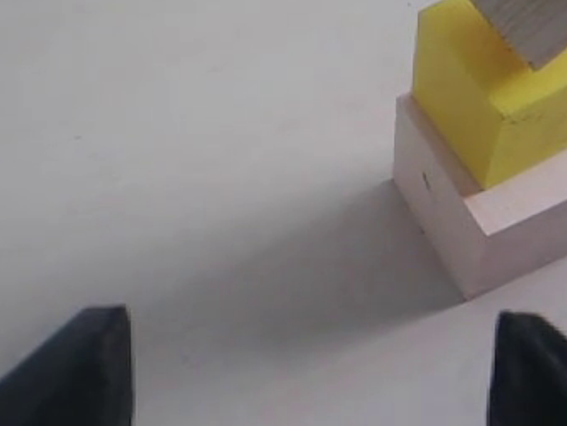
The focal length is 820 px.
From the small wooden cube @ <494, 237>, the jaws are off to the left as seen in the photo.
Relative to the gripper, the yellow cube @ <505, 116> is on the right.
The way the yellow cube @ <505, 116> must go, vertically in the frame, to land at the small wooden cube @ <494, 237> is down.
